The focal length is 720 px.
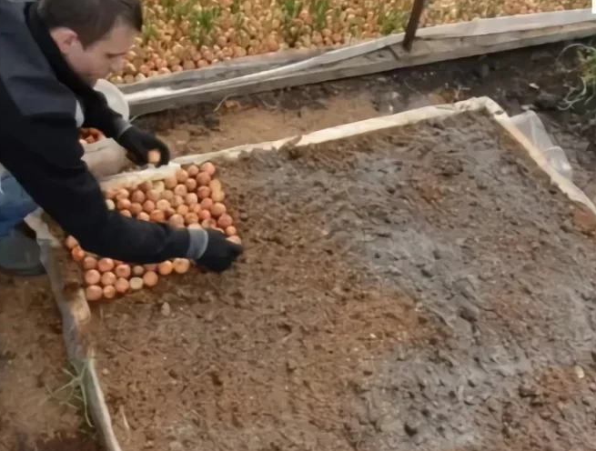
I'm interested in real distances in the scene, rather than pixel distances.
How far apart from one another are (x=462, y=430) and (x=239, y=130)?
113 centimetres

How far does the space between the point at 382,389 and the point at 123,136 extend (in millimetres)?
832

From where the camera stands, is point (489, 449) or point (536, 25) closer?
point (489, 449)

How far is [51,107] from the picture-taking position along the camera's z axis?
1.19m

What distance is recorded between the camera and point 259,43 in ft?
7.54

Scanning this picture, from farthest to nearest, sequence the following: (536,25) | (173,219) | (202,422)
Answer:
(536,25) → (173,219) → (202,422)

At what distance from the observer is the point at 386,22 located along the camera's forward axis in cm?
241

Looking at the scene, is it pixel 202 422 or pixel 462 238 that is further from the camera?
pixel 462 238

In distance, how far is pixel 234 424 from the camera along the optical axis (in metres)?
1.49

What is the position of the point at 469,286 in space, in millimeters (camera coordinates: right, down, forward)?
(418, 150, 1754)

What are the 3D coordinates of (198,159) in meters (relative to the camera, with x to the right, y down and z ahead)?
(-0.26, -0.17, 1.89)

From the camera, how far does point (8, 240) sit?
1743 millimetres

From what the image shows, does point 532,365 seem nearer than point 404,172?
Yes

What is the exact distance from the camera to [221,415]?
4.90 ft

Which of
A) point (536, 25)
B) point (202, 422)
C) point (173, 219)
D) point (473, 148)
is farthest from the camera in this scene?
point (536, 25)

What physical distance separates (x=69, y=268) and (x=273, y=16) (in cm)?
113

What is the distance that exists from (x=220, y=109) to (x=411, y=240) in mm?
783

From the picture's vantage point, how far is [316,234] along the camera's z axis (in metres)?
1.81

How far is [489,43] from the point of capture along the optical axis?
252cm

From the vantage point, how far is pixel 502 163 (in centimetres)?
205

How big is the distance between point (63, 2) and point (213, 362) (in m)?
0.79

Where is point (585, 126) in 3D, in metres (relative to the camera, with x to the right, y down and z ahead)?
(0.98, -0.34, 2.43)

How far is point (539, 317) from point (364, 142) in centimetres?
67
